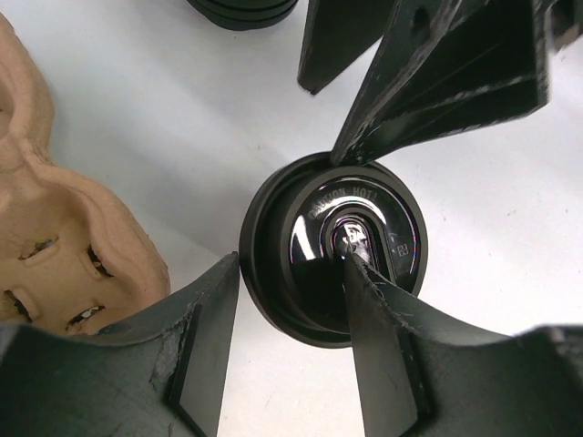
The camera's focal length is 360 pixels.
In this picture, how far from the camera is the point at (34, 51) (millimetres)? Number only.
219

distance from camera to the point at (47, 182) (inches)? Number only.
6.4

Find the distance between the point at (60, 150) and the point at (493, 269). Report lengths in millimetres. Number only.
331

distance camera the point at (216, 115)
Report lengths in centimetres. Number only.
24.5

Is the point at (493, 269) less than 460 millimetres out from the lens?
Yes

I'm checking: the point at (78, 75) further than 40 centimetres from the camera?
No

